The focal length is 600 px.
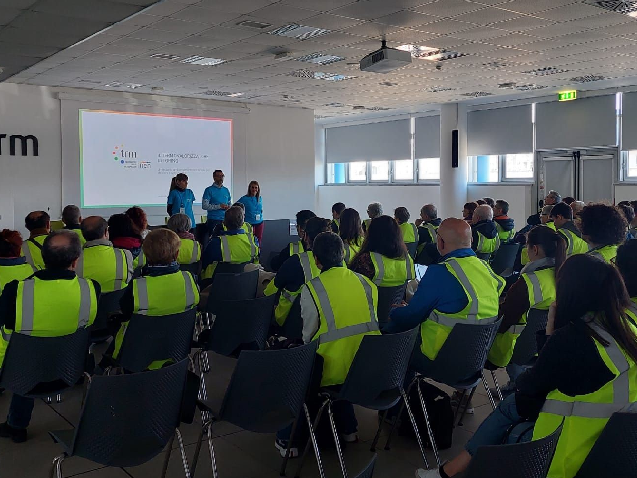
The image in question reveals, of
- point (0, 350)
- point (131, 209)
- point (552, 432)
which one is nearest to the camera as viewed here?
point (552, 432)

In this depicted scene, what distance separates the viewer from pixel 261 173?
13.8 m

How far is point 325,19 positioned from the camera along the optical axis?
655 cm

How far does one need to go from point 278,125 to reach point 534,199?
604cm

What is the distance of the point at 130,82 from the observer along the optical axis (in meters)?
10.5

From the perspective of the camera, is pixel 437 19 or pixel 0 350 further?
pixel 437 19

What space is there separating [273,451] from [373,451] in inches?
22.7

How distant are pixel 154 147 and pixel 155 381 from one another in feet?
34.0

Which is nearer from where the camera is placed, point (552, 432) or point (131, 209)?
point (552, 432)

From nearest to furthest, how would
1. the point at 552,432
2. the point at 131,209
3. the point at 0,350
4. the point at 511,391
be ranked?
1. the point at 552,432
2. the point at 0,350
3. the point at 511,391
4. the point at 131,209

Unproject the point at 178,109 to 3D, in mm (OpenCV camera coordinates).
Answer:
(-2903, -2669, 12352)

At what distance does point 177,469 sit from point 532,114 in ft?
38.4

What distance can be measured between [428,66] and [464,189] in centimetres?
561

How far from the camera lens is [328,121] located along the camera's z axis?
694 inches

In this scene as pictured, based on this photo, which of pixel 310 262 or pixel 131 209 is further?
pixel 131 209

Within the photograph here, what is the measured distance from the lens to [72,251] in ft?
10.7

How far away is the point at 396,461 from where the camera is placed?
3288mm

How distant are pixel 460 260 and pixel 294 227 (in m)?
9.65

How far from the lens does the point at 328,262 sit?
3265 millimetres

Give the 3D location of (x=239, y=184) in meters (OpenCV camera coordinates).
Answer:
(-1.78, -1.23, 13.36)

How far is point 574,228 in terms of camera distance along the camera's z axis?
6071mm

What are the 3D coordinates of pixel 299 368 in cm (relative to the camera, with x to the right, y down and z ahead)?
(-9, 60, 278)

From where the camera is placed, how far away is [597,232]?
4.17 meters
